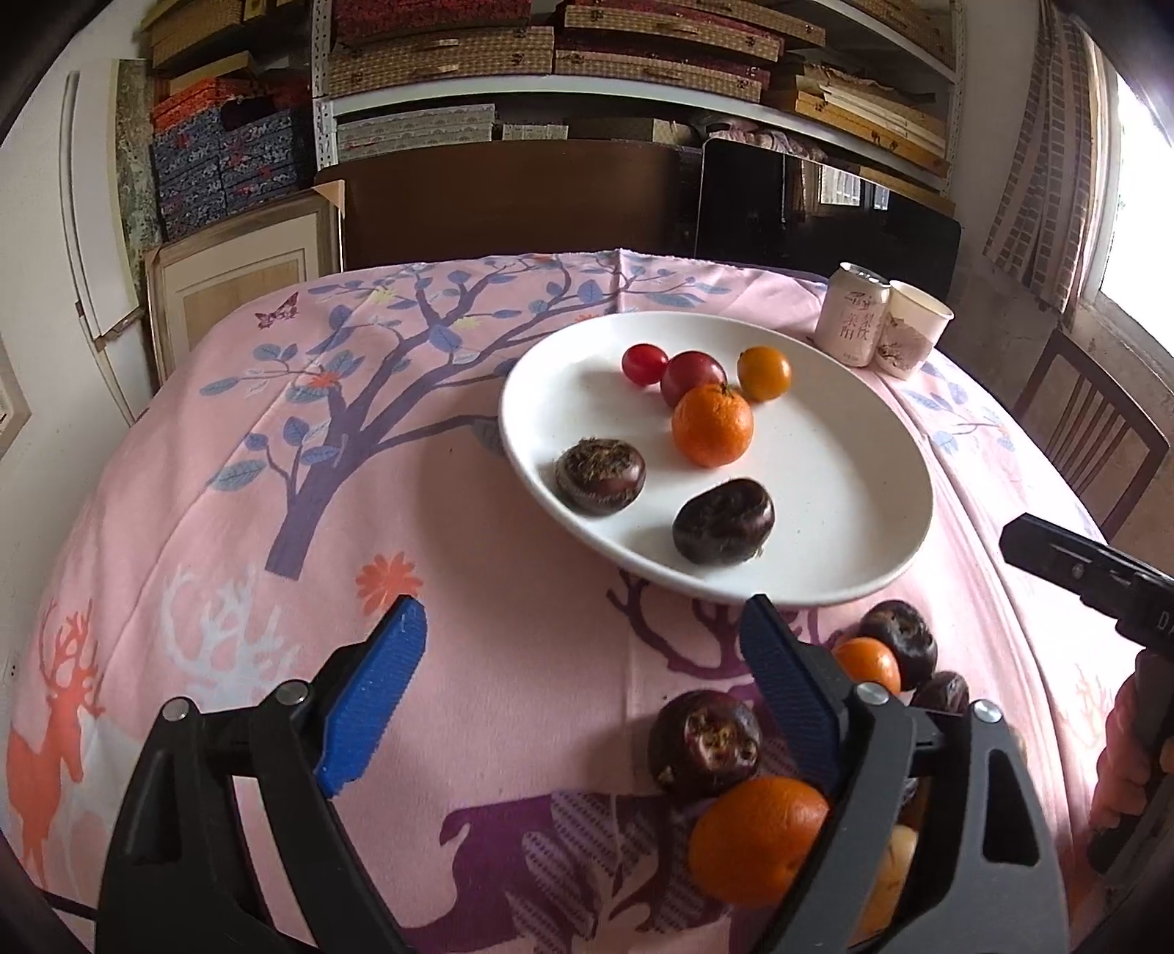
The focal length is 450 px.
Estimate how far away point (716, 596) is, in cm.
15.1
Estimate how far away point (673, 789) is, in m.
0.122
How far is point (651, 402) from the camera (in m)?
0.283
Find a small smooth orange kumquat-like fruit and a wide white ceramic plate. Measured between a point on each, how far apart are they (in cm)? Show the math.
Small smooth orange kumquat-like fruit: at (711, 419), depth ≈ 22.1 cm
Wide white ceramic plate: at (841, 468), depth ≈ 25.1 cm
Gap across the image ≈ 10.1 cm
Depth gap = 25.1 - 22.1 = 3.0 cm
Straight-line distance = √(gap across the image² + depth gap²) = √(10.1² + 3.0²) = 10.5 cm
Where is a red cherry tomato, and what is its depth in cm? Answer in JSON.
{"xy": [690, 369], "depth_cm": 25.2}
